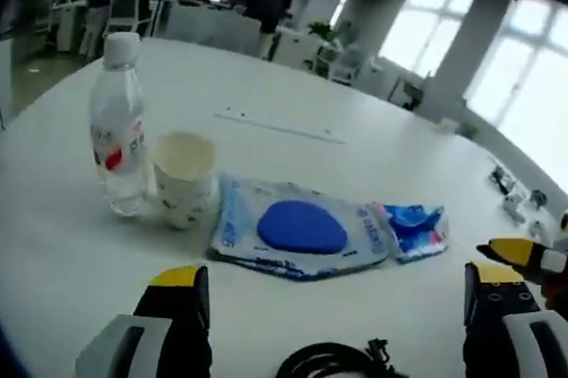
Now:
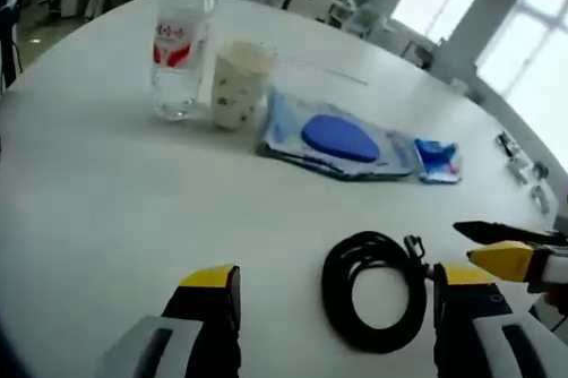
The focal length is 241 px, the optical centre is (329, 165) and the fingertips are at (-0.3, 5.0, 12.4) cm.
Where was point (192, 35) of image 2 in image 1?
[122, 139]
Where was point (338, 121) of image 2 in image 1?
[300, 206]
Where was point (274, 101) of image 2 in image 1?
[225, 193]
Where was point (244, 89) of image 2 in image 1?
[181, 197]
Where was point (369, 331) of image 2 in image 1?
out of view
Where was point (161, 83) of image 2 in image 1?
[106, 182]
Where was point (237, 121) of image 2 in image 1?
[186, 222]
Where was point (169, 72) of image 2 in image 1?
[109, 175]
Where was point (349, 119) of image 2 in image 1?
[313, 200]
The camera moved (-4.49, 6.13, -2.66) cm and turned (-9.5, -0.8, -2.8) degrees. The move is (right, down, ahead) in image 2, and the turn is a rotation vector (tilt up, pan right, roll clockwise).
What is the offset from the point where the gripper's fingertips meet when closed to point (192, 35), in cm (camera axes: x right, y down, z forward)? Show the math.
In image 1: (122, 139)
Lens distortion: too large to triangulate
Estimated depth ≈ 16.4 cm
Right of the camera ≈ -12.0 cm
Down from the camera ≈ -11.4 cm
From the fingertips = (right, down, depth) − fingertips = (-12.0, -11.4, 16.4) − (-0.3, 5.0, 12.4) = (-11.7, -16.4, 4.0) cm
Would closing now pinch that exact spot? no
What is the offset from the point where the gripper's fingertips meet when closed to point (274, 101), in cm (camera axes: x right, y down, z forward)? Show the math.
In image 1: (225, 193)
Lens distortion: too large to triangulate
Estimated depth ≈ 27.5 cm
Right of the camera ≈ -6.6 cm
Down from the camera ≈ -7.6 cm
From the fingertips = (right, down, depth) − fingertips = (-6.6, -7.6, 27.5) − (-0.3, 5.0, 12.4) = (-6.3, -12.6, 15.1) cm
Would closing now pinch that exact spot? no
